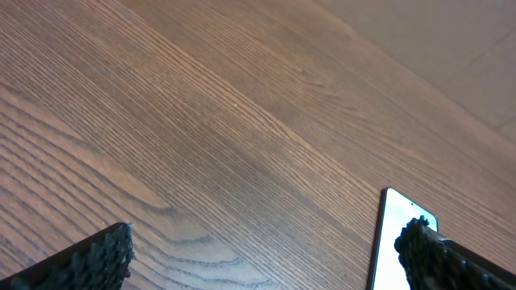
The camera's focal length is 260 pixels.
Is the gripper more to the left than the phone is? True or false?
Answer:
true
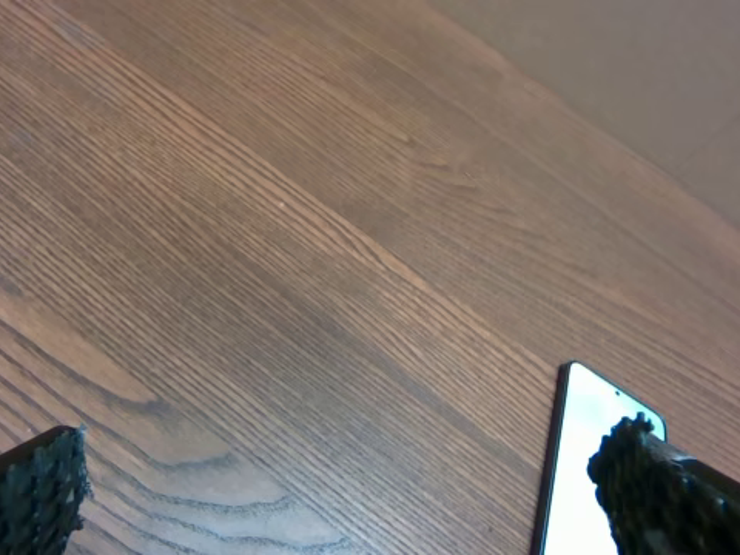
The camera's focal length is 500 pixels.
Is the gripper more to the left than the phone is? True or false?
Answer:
true
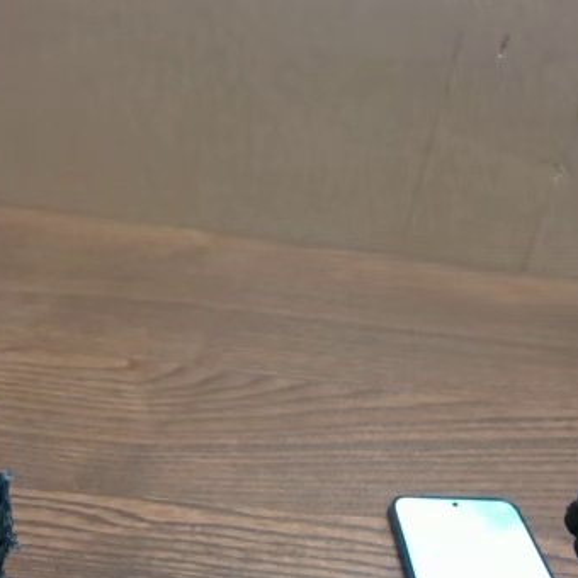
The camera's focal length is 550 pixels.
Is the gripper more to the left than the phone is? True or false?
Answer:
true
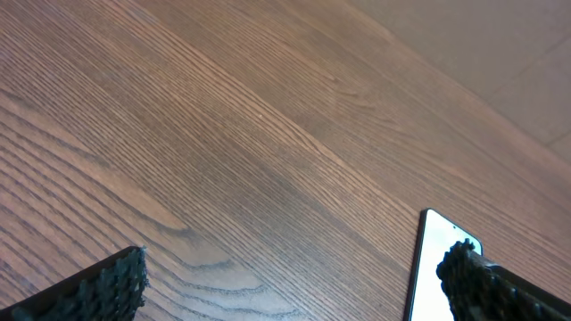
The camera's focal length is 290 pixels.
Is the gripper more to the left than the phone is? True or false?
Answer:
true
